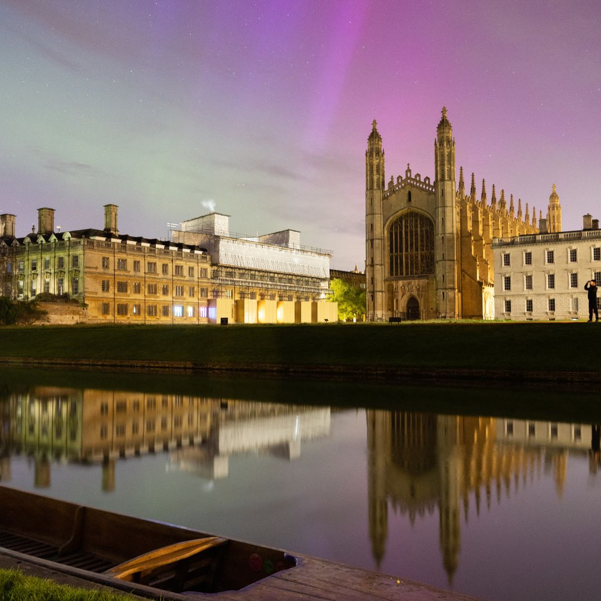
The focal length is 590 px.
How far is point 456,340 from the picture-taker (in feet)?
93.8

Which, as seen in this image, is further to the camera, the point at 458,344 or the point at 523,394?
the point at 458,344

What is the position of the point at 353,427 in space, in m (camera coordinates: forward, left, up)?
(13.58, -1.21, -2.91)

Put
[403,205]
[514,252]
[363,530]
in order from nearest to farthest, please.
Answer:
[363,530]
[514,252]
[403,205]

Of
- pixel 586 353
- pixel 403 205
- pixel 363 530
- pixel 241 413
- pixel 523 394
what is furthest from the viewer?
pixel 403 205

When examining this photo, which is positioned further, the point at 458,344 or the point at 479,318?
the point at 479,318

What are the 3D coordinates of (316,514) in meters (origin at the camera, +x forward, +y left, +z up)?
(7.29, -0.20, -2.64)

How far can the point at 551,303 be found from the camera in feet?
205

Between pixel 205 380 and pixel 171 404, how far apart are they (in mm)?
7573

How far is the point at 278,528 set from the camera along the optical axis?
6766 mm

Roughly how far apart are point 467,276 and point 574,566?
7036 centimetres

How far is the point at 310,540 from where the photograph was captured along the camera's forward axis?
251 inches

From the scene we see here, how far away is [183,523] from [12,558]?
2.51 metres

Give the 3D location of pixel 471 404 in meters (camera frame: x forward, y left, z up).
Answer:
(16.78, -4.85, -2.96)

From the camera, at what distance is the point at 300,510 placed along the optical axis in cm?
746

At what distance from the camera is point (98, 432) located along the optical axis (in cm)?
1312

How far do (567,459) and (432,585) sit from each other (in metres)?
6.18

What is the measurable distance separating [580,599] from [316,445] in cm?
697

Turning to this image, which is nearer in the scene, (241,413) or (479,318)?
(241,413)

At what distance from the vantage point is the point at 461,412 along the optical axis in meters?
15.3

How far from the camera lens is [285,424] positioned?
547 inches

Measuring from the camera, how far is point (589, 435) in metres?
12.1

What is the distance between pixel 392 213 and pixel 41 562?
75270 millimetres
